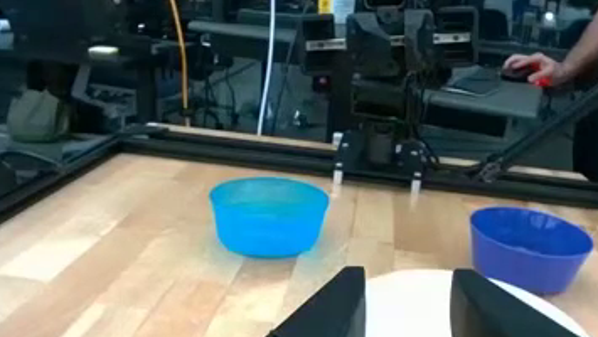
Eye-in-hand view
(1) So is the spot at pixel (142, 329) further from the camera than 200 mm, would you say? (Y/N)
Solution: Y
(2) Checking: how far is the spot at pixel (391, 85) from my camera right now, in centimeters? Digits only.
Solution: 69.6
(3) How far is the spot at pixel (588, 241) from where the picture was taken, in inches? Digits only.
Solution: 18.7
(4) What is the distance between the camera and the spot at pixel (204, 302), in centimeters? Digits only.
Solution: 43.2
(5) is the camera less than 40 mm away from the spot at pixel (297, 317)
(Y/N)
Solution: N
